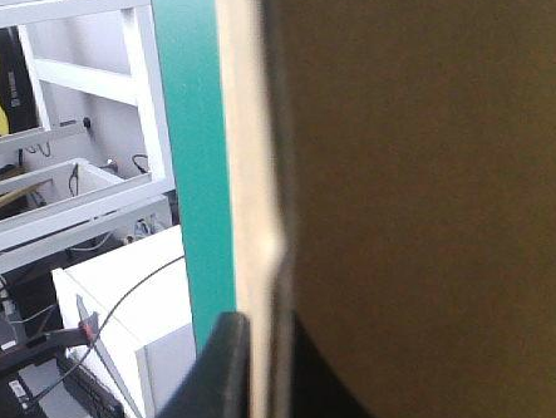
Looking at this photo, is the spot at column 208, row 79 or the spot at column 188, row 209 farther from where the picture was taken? Comparing the spot at column 188, row 209 and the spot at column 208, row 79, the more distant object is the spot at column 188, row 209.
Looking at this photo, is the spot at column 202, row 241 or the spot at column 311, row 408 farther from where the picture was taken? Comparing the spot at column 311, row 408 and the spot at column 202, row 241, the more distant object is the spot at column 202, row 241.
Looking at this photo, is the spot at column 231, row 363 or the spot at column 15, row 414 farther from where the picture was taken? Comparing the spot at column 15, row 414 and the spot at column 231, row 363, the more distant object is the spot at column 15, row 414.
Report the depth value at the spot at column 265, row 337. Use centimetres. The distance from the camera to the spot at column 265, row 337 comes out to 10 centimetres.
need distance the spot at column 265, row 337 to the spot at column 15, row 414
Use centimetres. A straight line from the spot at column 265, row 337 to the spot at column 15, row 414 would be 222 centimetres long.
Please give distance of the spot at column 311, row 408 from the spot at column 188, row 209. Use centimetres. The distance from the spot at column 311, row 408 to the spot at column 188, row 209 is 40 centimetres.
